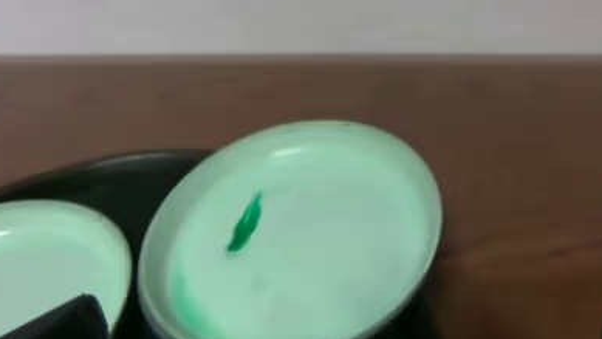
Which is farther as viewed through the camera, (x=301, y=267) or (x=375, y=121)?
(x=375, y=121)

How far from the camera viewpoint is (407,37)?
563 mm

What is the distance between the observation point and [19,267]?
0.345 meters

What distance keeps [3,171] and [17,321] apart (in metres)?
0.200

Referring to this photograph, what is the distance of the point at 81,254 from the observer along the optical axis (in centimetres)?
34.6

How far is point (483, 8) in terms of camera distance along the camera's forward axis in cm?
52.8

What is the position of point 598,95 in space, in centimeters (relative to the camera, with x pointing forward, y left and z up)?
(48.0, -30.1, 7.5)

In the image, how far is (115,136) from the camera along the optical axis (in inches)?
19.52

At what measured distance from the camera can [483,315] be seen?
0.286 metres

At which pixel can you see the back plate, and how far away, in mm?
(296, 240), 333 mm

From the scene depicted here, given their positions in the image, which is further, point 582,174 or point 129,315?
point 582,174

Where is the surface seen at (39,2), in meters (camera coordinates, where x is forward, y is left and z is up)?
(0.620, 0.311, 0.201)

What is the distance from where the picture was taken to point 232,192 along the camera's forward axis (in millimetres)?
363

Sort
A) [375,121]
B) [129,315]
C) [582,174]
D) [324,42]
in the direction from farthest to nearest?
[324,42], [375,121], [582,174], [129,315]

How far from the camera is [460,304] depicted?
0.294 m

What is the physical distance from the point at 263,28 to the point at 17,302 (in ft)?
1.259

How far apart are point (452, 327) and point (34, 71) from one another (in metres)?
0.590

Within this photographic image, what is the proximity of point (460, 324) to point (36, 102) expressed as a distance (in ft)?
1.650
